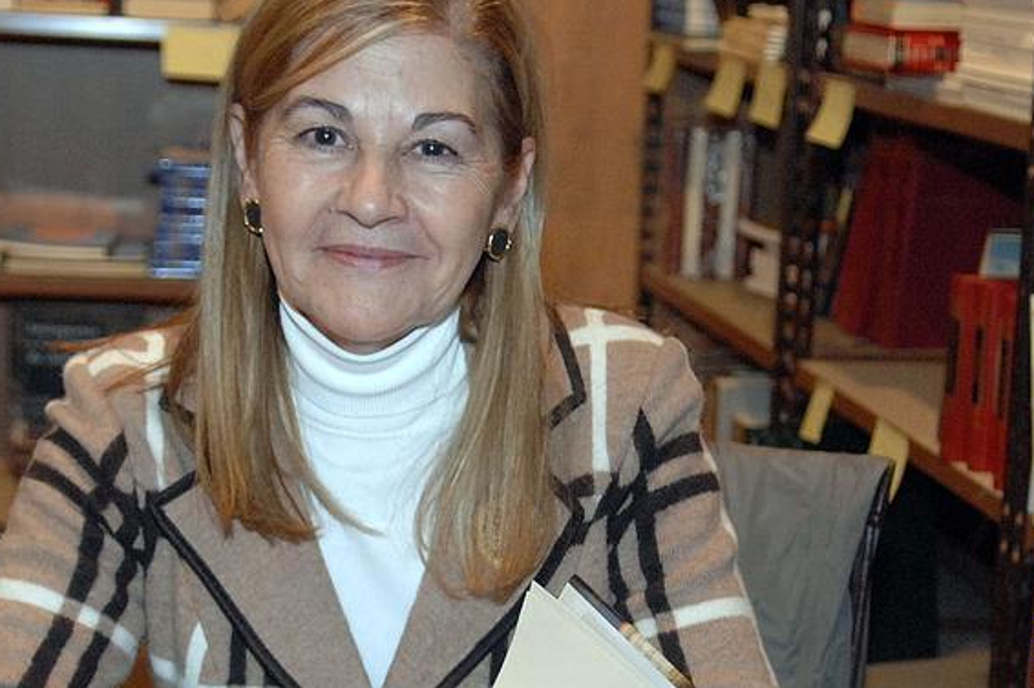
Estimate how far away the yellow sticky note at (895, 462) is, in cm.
266.8
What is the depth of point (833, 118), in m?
2.898
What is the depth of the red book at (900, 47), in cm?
268.2
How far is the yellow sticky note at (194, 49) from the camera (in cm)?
341.6
